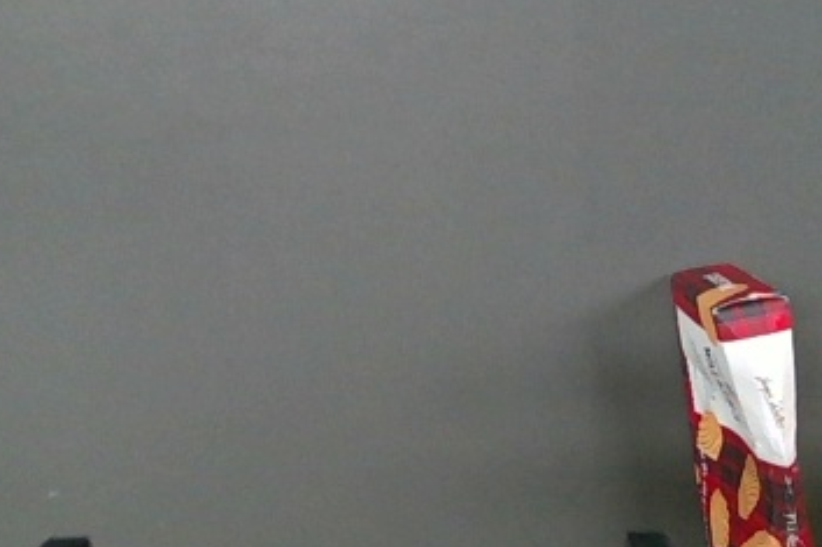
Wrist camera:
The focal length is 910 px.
Operator: whats the distance to the box at pixel column 753, row 450 from the gripper fingers
Measure in m.
Robot: 0.407 metres.
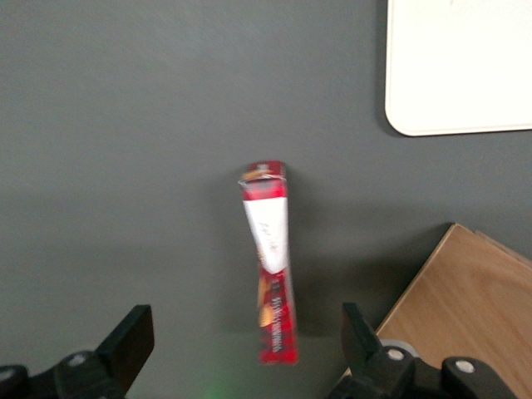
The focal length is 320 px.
Operator: whats the distance to the box at pixel column 273, row 273 from the gripper fingers
Measure in m.
Robot: 0.149 metres.
